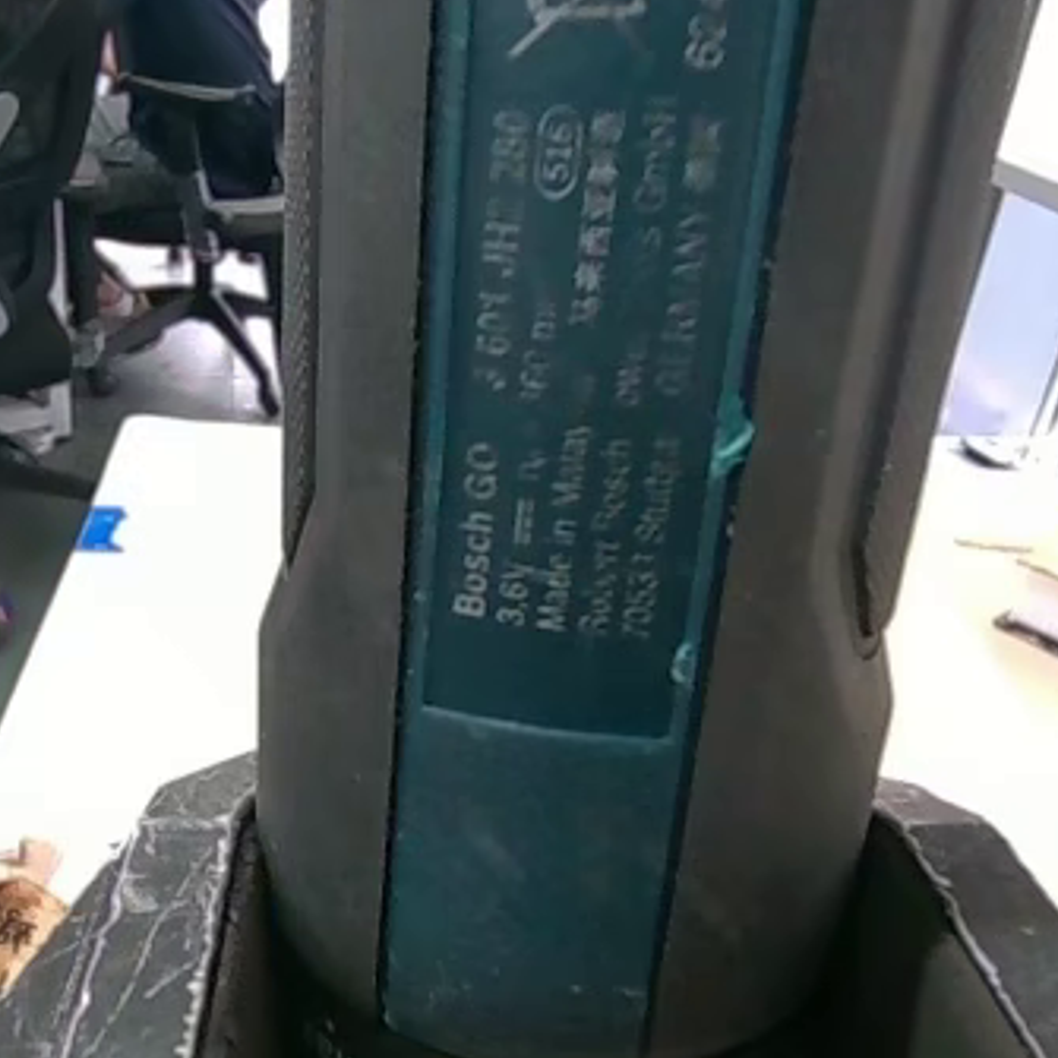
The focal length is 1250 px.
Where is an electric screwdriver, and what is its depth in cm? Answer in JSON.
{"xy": [642, 159], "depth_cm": 5.5}
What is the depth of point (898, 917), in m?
0.071
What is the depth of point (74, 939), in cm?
6.7
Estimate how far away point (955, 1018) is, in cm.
6.4
